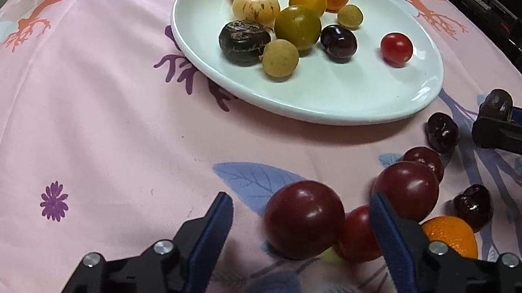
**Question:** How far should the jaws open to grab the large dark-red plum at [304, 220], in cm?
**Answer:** 3.9 cm.

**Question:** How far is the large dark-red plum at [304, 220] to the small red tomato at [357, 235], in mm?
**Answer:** 30 mm.

